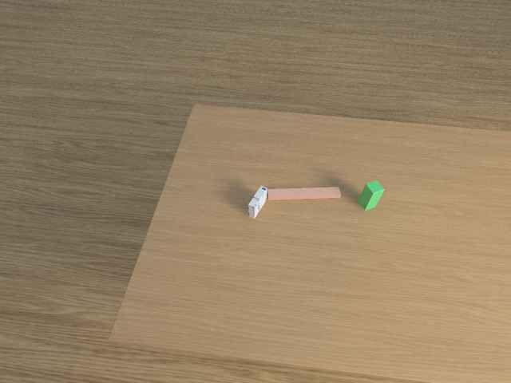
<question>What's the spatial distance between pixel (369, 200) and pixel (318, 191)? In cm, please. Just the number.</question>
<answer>15.4</answer>
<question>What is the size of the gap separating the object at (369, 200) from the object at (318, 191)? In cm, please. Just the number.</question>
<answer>5.5</answer>
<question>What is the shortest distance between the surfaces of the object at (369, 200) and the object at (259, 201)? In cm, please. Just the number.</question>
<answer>28.9</answer>
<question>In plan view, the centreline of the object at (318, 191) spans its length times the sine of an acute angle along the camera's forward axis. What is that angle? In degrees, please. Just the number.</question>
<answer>3</answer>
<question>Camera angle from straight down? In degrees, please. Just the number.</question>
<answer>38</answer>
